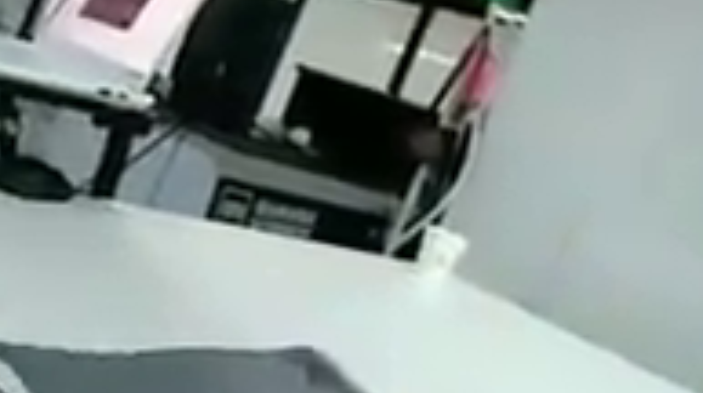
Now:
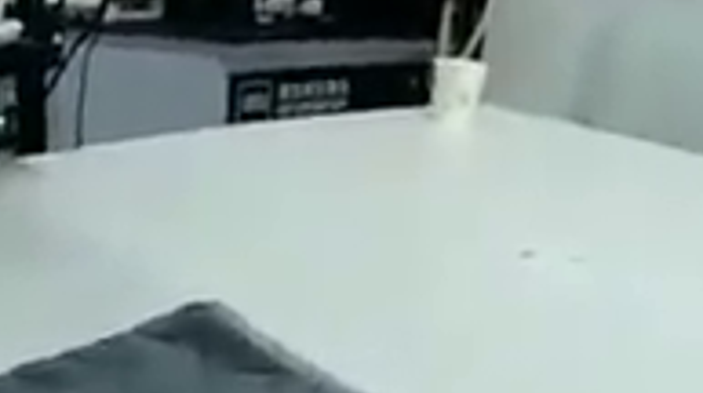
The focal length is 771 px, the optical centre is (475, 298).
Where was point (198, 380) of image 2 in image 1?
[307, 389]
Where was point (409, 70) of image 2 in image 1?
[371, 221]
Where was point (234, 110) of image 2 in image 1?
[214, 210]
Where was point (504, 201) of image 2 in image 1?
[469, 348]
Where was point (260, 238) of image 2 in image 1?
[309, 322]
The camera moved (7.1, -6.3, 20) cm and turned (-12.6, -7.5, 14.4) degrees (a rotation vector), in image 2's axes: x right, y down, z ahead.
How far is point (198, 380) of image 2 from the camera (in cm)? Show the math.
Match in image 1: (307, 389)
Lens distortion: too large to triangulate
Estimated depth ≈ 28.2 cm
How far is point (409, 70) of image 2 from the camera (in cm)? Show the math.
Match in image 1: (371, 221)
Lens distortion: too large to triangulate
Estimated depth ≈ 272.1 cm
